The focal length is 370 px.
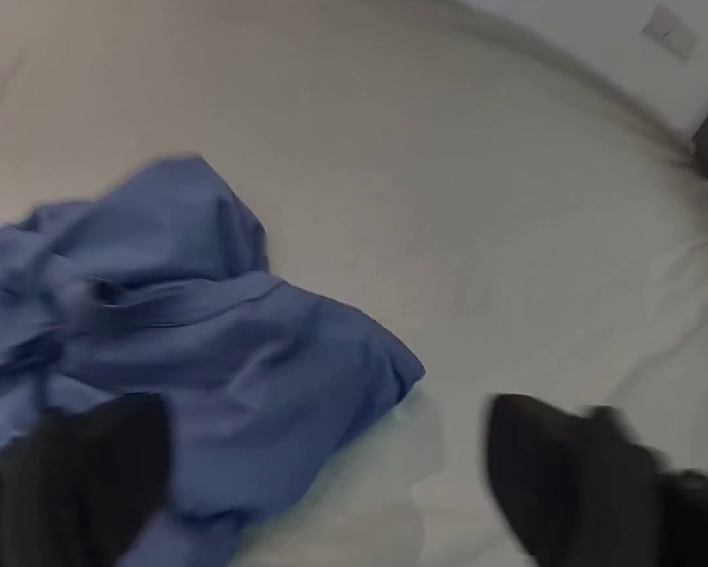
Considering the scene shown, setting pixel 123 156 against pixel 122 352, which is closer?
pixel 122 352

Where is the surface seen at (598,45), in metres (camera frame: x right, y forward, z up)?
(0.712, 0.747, 0.635)

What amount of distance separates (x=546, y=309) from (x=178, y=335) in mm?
285

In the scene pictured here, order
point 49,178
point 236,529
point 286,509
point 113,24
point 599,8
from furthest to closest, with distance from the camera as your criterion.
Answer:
point 599,8
point 113,24
point 49,178
point 286,509
point 236,529

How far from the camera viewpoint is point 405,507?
197 millimetres

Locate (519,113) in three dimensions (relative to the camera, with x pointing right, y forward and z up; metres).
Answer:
(0.248, 0.471, 0.242)

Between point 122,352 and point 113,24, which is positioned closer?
point 122,352

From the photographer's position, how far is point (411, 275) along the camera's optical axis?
28.1 cm

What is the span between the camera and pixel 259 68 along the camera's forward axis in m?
0.385

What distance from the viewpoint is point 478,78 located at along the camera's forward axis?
0.500 metres

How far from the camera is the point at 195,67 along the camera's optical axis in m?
0.363

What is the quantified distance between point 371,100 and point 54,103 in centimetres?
37.4

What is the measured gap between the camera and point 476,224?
1.073 ft

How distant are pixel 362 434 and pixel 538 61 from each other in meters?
0.809

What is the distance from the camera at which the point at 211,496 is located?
169mm

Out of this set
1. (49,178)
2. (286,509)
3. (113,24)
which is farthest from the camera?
(113,24)

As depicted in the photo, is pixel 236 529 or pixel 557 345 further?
pixel 557 345

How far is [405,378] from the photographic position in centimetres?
21.4

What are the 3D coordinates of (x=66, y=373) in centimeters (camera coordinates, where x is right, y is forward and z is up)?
(-17.2, 17.7, -6.1)

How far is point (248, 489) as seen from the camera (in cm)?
16.5

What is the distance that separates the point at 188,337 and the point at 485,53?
2.237ft

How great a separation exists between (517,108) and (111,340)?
56.9 cm

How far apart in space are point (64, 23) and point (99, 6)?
7.9 cm
